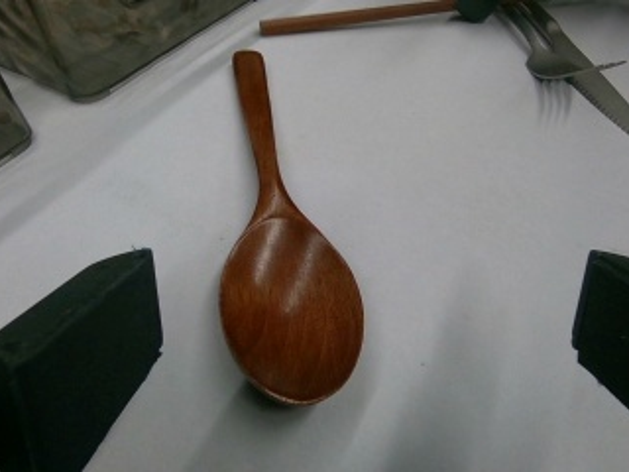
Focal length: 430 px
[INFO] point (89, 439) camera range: 0.065 metres
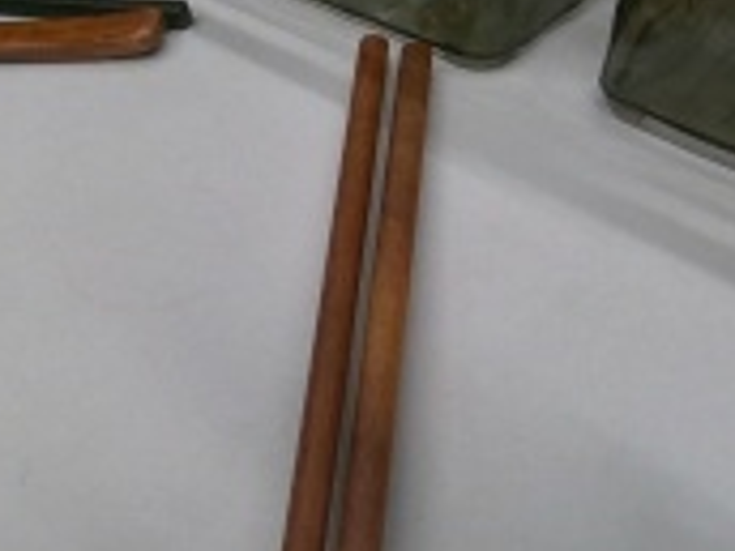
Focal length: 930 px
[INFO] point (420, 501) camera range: 0.152 metres
